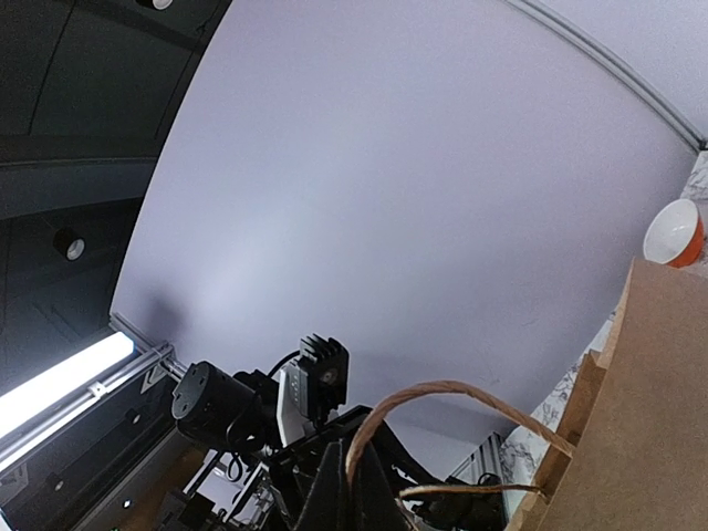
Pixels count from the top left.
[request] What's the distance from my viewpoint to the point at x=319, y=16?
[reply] 62.5 cm
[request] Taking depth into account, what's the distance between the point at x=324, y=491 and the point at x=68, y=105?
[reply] 290.9 cm
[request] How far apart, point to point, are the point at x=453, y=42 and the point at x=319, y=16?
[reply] 25.7 cm
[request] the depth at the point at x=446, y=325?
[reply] 69.8 cm
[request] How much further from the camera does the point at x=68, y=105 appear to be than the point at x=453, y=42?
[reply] 139.3 cm
